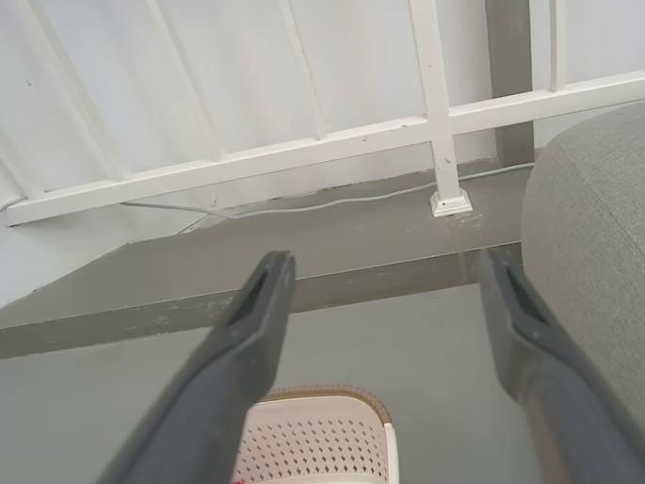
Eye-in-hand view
Kindly provide the distance between the spot at pixel column 199, row 71 and the spot at pixel column 365, row 104. [inches] Answer: 14.3 inches
Please identify which of the spot at pixel column 492, row 149 and the spot at pixel column 459, row 411 is nearest the camera. Answer: the spot at pixel column 459, row 411
What depth does the camera see the spot at pixel column 106, row 237 at? [inches] Answer: 42.7 inches
Distance between the spot at pixel column 459, row 411 and the spot at pixel column 492, row 149 please
[inches] Answer: 25.5 inches
